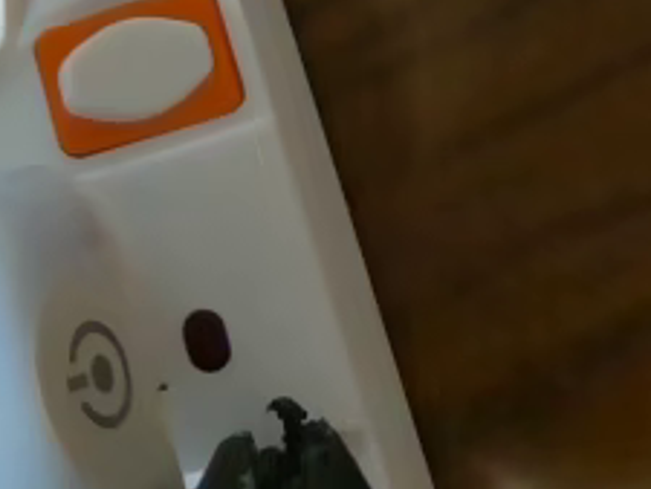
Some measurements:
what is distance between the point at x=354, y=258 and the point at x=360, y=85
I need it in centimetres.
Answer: My estimate is 2.2 cm.
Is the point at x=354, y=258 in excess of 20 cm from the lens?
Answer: nope
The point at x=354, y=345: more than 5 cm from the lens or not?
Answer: yep
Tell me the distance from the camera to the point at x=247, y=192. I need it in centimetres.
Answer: 10.3 cm or so.
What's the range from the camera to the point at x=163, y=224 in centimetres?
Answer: 10.3 cm or so.
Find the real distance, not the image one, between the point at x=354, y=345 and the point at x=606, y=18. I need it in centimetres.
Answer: About 4.7 cm, straight-line.
